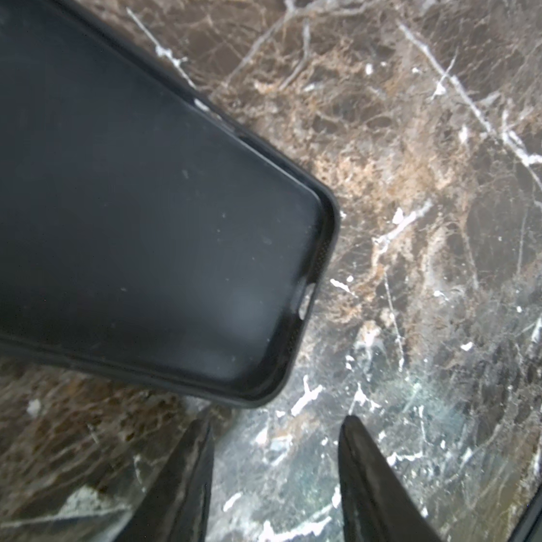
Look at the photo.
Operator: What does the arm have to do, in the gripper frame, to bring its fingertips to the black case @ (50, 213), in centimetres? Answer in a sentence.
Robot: Move 5.5 cm to the left, 5.9 cm up and 1.7 cm forward.
